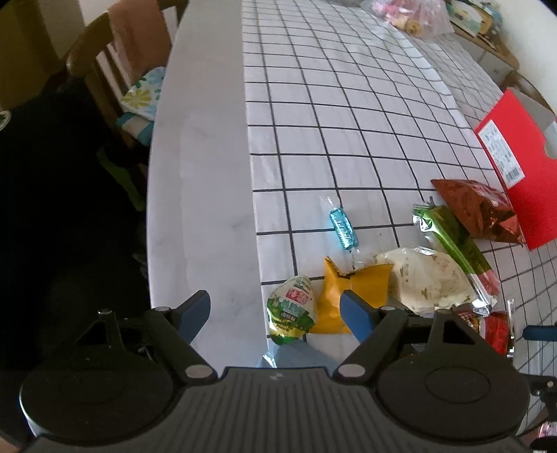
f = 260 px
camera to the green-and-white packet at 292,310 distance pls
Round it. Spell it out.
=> sixteen centimetres
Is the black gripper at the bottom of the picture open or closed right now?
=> The gripper is open, with a gap between its two black fingers.
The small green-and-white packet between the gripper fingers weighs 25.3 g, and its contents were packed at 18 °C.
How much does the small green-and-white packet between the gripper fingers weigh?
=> It weighs 25.3 g.
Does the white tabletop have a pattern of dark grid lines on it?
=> Yes, dark lines form a grid across much of the white tabletop.
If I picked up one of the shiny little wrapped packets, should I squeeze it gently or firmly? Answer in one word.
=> Gently
